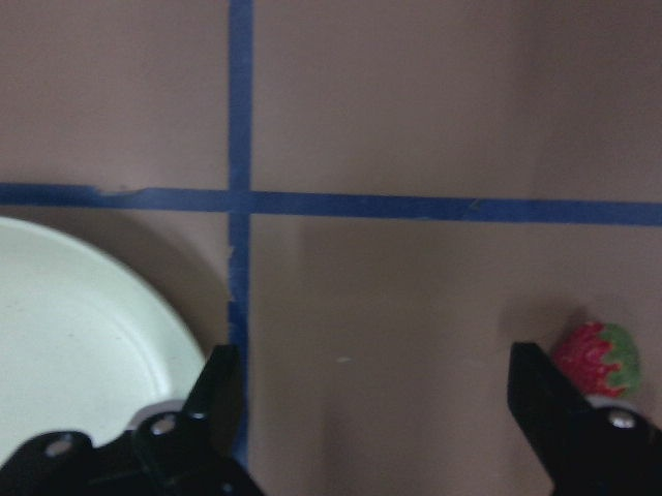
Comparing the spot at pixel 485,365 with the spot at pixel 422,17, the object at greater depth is the spot at pixel 485,365.
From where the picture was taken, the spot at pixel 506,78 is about 18.8 cm away.
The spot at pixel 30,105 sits 20.0 cm from the camera.
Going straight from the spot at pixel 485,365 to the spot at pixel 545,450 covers 10.6 cm.
